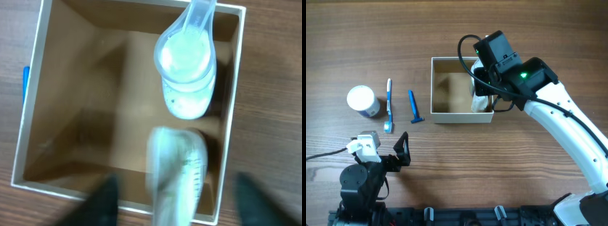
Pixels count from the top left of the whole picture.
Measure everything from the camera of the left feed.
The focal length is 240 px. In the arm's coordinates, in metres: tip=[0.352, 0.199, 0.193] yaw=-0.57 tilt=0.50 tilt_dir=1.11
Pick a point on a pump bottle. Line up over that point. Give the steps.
Pump bottle: pixel (186, 74)
Spot straight below the gripper: (194, 134)
Error right in the picture ≈ -0.001 m
Error up in the picture ≈ 0.050 m
Picture right, in the arm's axes = (cos(yaw), sin(yaw)) = (cos(-0.57), sin(-0.57)) = (0.842, -0.540)
Picture up, in the arm's axes = (-sin(yaw), cos(yaw)) = (0.540, 0.842)
Move = error right * picture right + error up * picture up = -0.001 * (0.842, -0.540) + 0.050 * (0.540, 0.842) = (0.026, 0.043) m
New position = tip + move = (0.352, 0.199) + (0.026, 0.043) = (0.378, 0.242) m
Distance to move = sqrt(0.026^2 + 0.043^2) = 0.050 m
Lined up before the move (within 0.02 m)? 0.050 >= 0.02, so no
